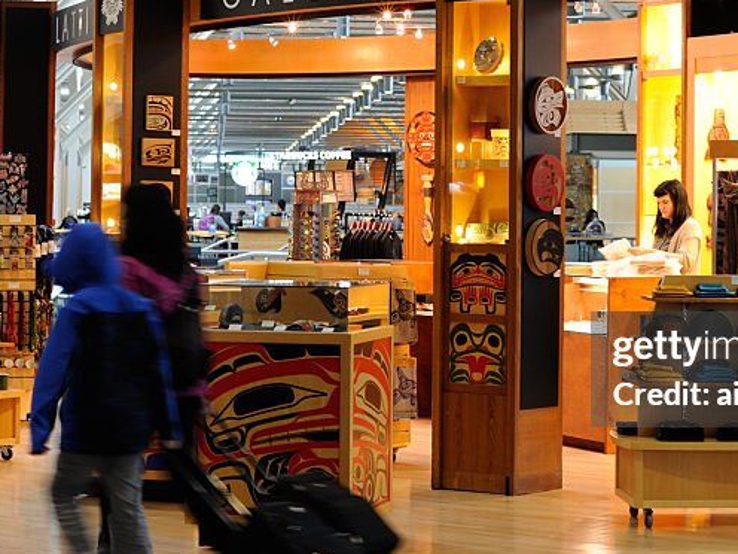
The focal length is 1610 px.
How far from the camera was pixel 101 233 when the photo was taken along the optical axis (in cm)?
523

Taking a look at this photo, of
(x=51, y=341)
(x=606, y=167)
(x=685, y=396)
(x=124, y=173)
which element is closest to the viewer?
(x=51, y=341)

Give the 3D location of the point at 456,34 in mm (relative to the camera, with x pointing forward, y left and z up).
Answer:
(8436, -459, 1276)

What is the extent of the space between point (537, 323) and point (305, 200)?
18.6 ft

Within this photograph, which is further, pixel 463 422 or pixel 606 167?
pixel 606 167

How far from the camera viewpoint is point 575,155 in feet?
80.7

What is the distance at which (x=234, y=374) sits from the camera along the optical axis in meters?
7.19

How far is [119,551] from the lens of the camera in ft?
17.4

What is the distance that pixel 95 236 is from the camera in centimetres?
522

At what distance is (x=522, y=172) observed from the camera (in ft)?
26.9

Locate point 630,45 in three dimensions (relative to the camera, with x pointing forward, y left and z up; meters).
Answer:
(12.57, -2.06, 1.83)

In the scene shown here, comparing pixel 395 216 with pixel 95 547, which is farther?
pixel 395 216

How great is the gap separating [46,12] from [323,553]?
10.1 metres

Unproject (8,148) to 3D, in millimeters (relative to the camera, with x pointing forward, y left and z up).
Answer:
(14253, 3166, 1134)

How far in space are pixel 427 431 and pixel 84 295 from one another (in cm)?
577

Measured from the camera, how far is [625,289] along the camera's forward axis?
9.46 metres

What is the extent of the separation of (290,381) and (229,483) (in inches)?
21.0

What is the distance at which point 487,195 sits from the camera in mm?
8438

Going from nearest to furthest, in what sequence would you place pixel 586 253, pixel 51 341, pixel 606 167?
pixel 51 341, pixel 586 253, pixel 606 167

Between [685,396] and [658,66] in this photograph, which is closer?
[685,396]

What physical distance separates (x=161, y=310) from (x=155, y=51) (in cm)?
558

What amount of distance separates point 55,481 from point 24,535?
1.85 meters

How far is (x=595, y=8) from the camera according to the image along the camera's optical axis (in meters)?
23.2
